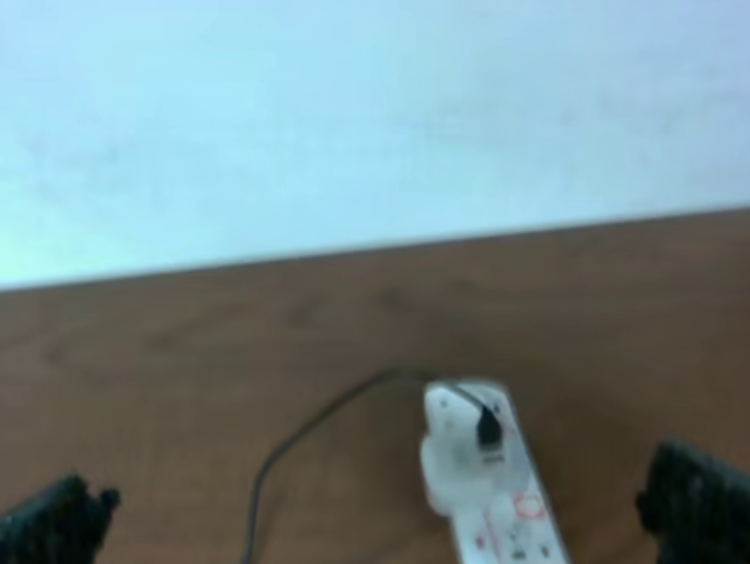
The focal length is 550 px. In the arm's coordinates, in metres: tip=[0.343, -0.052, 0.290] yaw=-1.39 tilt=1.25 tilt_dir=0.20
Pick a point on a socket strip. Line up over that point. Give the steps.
Socket strip: pixel (513, 554)
Going straight down, the gripper lands: below the image
Error right in the image ~ 0.088 m
Error up in the image ~ 0.102 m
Image right, in the arm's axes = (cos(yaw), sin(yaw)) = (cos(-1.39), sin(-1.39)) = (0.180, -0.984)
Image up, in the arm's axes = (-sin(yaw), cos(yaw)) = (0.984, 0.180)
Move = error right * image right + error up * image up = 0.088 * (0.180, -0.984) + 0.102 * (0.984, 0.180) = (0.116, -0.068) m
New position = tip + move = (0.343, -0.052) + (0.116, -0.068) = (0.459, -0.120) m
Length of the move = sqrt(0.116**2 + (-0.068)**2) = 0.134 m
Already lined up (within 0.02 m)? 0.134 >= 0.02, so no
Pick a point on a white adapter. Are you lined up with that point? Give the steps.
White adapter: pixel (482, 485)
Going straight down, the gripper lands: below the image
Error right in the image ~ 0.070 m
Error up in the image ~ 0.134 m
Image right, in the arm's axes = (cos(yaw), sin(yaw)) = (cos(-1.39), sin(-1.39)) = (0.180, -0.984)
Image up, in the arm's axes = (-sin(yaw), cos(yaw)) = (0.984, 0.180)
Move = error right * image right + error up * image up = 0.070 * (0.180, -0.984) + 0.134 * (0.984, 0.180) = (0.144, -0.045) m
New position = tip + move = (0.343, -0.052) + (0.144, -0.045) = (0.487, -0.097) m
Length of the move = sqrt(0.144**2 + (-0.045)**2) = 0.151 m
Lined up (within 0.02 m)? 0.151 >= 0.02, so no
